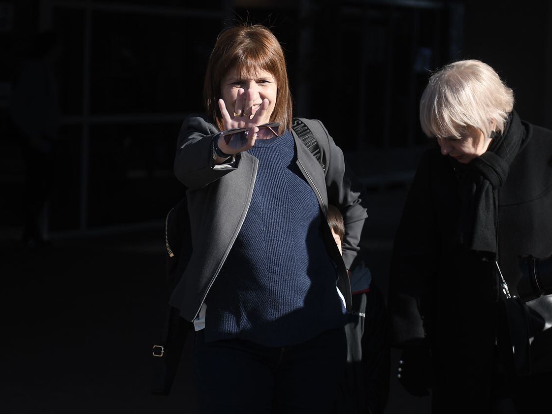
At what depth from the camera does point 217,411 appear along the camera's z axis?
6.24 meters

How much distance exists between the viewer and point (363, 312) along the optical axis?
724cm

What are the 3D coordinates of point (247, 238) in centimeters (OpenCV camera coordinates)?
(-8, 9, 624)

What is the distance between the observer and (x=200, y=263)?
20.4 ft

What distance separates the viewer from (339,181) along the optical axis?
6.76m

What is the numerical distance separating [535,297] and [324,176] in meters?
0.73

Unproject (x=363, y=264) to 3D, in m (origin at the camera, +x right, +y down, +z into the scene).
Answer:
(0.28, 0.18, 7.50)

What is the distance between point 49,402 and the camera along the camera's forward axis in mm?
11593

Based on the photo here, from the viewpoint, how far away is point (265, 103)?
20.8 ft

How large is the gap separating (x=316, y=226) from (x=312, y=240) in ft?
0.16

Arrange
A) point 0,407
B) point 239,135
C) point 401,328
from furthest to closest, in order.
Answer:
point 0,407 > point 401,328 > point 239,135

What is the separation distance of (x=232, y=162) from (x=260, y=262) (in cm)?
34

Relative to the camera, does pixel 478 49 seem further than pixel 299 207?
Yes

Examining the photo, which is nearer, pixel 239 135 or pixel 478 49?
pixel 239 135

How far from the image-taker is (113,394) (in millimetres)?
11934

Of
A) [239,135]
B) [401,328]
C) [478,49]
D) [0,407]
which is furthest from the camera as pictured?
[478,49]

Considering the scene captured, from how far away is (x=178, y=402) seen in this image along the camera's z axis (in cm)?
1182

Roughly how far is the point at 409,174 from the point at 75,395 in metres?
26.6

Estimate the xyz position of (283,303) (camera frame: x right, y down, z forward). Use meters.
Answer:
(0.02, 0.26, 6.21)

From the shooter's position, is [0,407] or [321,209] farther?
[0,407]

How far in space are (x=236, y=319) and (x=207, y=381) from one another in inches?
7.6

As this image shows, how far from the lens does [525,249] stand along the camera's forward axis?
23.2ft

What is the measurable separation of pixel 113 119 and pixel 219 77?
697 inches
